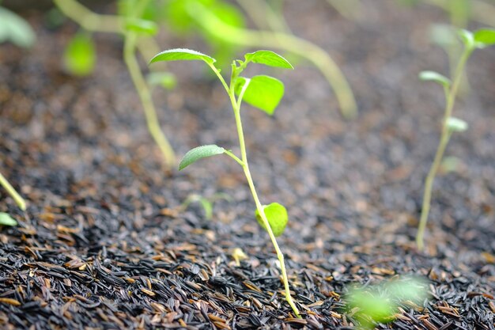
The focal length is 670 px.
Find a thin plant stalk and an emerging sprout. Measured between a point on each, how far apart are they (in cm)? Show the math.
Thin plant stalk: at (251, 182), depth ≈ 26.9 cm
Emerging sprout: at (257, 98), depth ≈ 28.3 cm
Gap in the image plane ≈ 3.5 cm
Depth gap = 28.3 - 26.9 = 1.4 cm
Total distance = √(gap in the image plane² + depth gap²) = √(3.5² + 1.4²) = 3.8 cm
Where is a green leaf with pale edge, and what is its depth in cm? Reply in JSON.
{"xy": [182, 56], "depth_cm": 25.7}
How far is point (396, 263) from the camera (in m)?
0.32
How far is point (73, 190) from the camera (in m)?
0.35
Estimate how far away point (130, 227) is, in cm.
32.6
